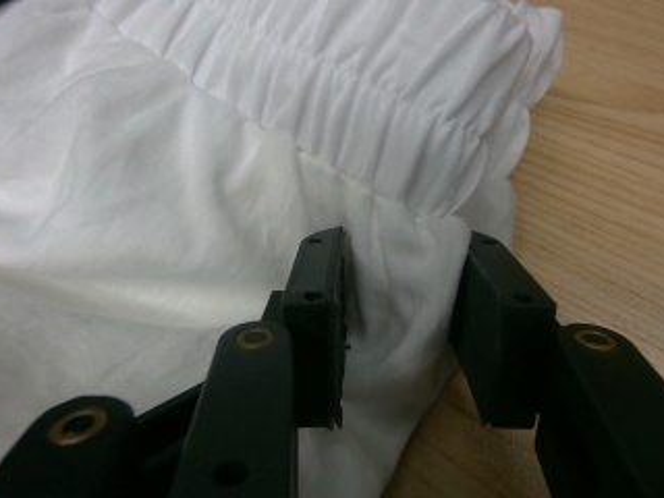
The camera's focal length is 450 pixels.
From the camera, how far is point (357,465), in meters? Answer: That's 0.082 meters.
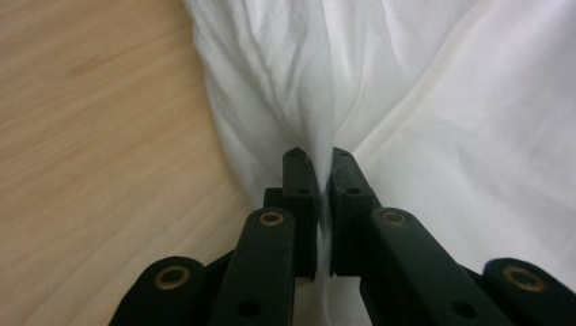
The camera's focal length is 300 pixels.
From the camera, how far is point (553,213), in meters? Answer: That's 0.124 meters.
